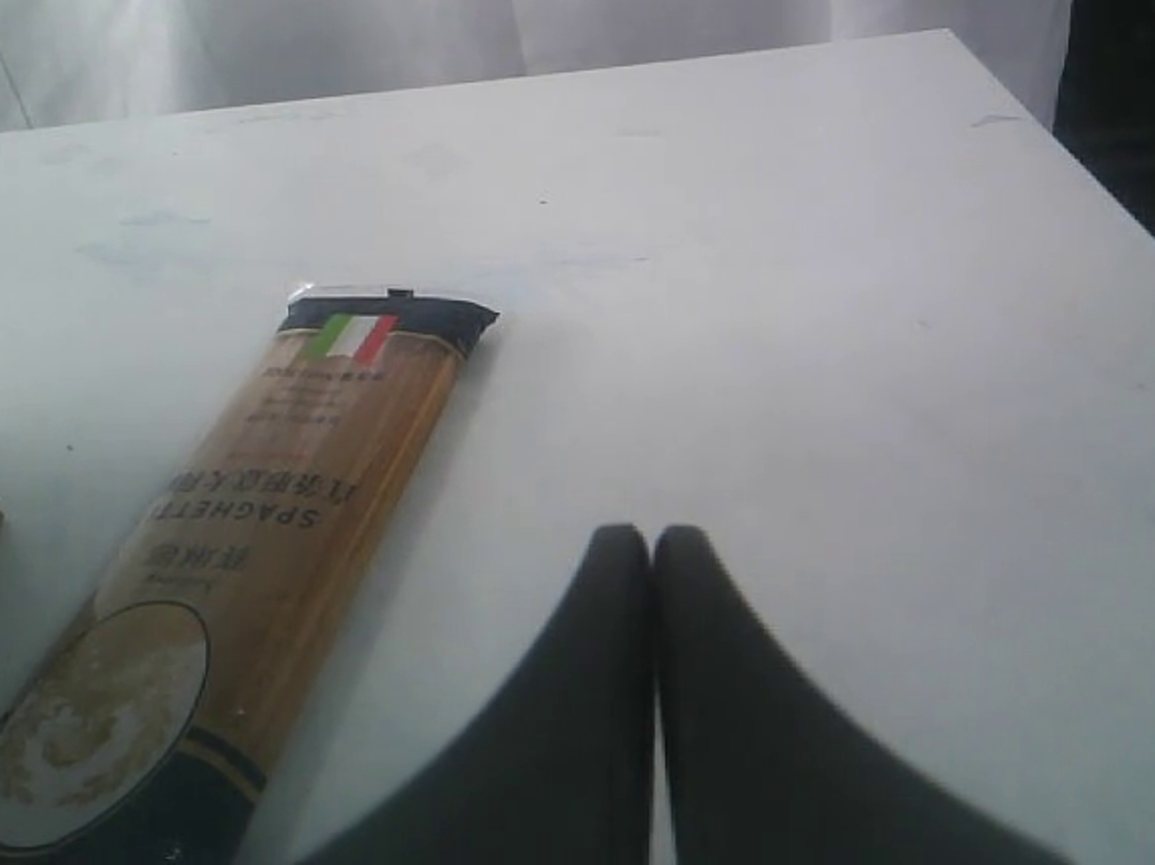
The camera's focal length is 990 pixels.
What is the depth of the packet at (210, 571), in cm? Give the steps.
True size ≈ 7.5 cm
Endpoints: (135, 534), (336, 633)
Size in the image = √((336 − 135)² + (633 − 534)²) = 224 px
Depth = focal length × true size / size in the image = 990 × 7.5 / 224 = 33.1 cm
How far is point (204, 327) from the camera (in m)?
0.477
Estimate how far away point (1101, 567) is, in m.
0.324
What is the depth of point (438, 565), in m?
0.345
